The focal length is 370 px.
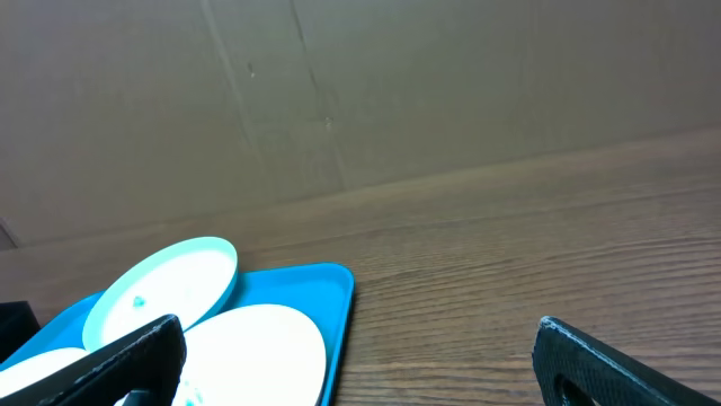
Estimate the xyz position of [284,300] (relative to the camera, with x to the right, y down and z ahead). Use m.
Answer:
(-0.083, 0.112, 0.415)

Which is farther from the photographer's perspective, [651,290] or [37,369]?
[37,369]

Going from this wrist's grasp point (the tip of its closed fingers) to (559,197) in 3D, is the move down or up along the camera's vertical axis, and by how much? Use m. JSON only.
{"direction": "up", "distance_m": 0.039}

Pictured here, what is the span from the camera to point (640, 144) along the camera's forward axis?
523mm

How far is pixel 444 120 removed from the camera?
1.901 ft

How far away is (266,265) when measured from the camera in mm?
496

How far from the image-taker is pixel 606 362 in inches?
2.67

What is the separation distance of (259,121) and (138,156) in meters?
0.270

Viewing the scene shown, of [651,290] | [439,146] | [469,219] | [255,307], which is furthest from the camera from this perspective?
[439,146]

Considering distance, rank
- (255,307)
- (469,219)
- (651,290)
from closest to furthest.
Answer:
(651,290) < (255,307) < (469,219)

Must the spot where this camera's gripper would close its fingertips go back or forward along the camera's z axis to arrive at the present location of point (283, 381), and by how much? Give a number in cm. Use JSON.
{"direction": "forward", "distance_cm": 21.0}

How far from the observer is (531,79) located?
53.2 cm

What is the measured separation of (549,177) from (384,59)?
0.967 feet

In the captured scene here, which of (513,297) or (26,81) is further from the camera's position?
(26,81)

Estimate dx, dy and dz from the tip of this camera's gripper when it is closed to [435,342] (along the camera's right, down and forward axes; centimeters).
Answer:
(6.8, 8.6, 21.9)

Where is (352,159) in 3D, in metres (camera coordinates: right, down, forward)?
(-0.009, -0.072, 0.636)

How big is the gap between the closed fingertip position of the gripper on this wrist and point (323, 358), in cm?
22.9

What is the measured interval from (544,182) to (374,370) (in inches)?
14.03

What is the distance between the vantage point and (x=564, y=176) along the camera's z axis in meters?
0.503

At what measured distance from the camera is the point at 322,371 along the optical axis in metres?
0.291

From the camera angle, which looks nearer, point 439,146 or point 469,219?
point 469,219

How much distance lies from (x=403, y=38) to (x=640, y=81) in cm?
33.9

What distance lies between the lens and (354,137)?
61.6cm

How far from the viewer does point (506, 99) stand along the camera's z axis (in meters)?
0.551

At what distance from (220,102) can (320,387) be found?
0.511 meters

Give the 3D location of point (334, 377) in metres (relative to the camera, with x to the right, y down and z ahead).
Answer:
(-0.019, 0.141, 0.292)

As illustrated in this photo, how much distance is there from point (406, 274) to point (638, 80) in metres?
0.436
